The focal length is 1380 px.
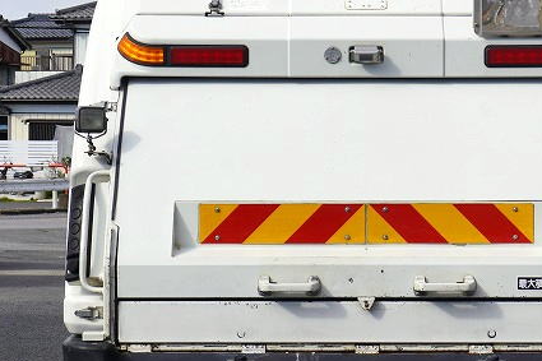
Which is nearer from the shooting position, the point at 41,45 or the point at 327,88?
the point at 327,88

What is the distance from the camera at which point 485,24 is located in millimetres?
5349

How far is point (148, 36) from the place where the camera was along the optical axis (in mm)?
5414

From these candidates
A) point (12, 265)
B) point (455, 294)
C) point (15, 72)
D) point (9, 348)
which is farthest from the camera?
point (15, 72)

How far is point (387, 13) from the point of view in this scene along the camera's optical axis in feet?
17.9

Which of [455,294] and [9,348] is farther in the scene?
[9,348]

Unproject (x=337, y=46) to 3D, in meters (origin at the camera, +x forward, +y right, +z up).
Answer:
(5.41, 0.26, 0.52)

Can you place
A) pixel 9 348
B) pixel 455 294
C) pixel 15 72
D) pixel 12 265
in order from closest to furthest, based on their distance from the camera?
pixel 455 294, pixel 9 348, pixel 12 265, pixel 15 72

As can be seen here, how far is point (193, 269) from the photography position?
519 centimetres

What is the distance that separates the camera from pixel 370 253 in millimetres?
5236

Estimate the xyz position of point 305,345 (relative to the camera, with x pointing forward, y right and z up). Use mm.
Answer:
(5181, 129, -616)

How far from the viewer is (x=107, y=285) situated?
5202 mm

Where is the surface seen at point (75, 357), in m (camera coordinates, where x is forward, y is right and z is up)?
(5.22, -0.73, -0.66)

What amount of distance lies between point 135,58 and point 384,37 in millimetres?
974

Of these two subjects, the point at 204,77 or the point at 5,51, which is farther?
the point at 5,51

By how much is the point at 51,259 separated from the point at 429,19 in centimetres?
1679

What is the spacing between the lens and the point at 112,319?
5.22m

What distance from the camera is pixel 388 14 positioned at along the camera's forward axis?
17.9 ft

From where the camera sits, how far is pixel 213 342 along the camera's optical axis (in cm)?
519

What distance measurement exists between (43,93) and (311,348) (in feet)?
174

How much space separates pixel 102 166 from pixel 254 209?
24.8 inches

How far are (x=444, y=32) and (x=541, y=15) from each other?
382 millimetres

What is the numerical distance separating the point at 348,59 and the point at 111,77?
0.94 m
